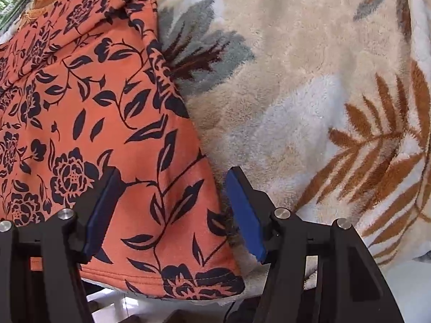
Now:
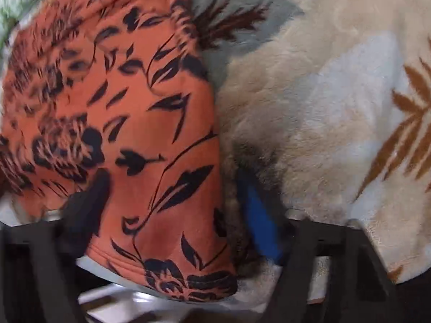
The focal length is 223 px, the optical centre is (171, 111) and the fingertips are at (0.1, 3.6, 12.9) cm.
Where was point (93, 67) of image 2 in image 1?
[68, 92]
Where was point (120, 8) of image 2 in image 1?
[94, 39]
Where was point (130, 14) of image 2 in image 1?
[101, 44]
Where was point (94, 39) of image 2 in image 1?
[68, 66]
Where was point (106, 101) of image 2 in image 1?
[87, 129]
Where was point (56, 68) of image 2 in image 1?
[33, 88]
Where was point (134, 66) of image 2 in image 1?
[107, 97]
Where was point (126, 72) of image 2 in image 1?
[101, 103]
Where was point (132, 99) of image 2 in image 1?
[111, 130]
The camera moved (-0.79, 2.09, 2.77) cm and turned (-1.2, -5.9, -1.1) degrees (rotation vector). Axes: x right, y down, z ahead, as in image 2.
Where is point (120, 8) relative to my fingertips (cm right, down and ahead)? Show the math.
Same point in image 1: (94, 39)
Lens distortion: too large to triangulate
Depth by eye ~ 22.0 cm
Right of the camera ~ -5.6 cm
Down from the camera ~ -11.2 cm
Offset = (right, down, depth) - fingertips = (-5.6, -11.2, 22.0) - (0.1, 3.6, 12.9) = (-5.7, -14.8, 9.1) cm
Between the fingers? no
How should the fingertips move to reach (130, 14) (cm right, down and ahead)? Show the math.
Same point in image 1: (101, 44)
Lens distortion: too large to triangulate
Depth by eye ~ 20.3 cm
Right of the camera ~ -4.1 cm
Down from the camera ~ -9.6 cm
Offset = (right, down, depth) - fingertips = (-4.1, -9.6, 20.3) - (0.1, 3.6, 12.9) = (-4.2, -13.2, 7.4) cm
Between the fingers? no
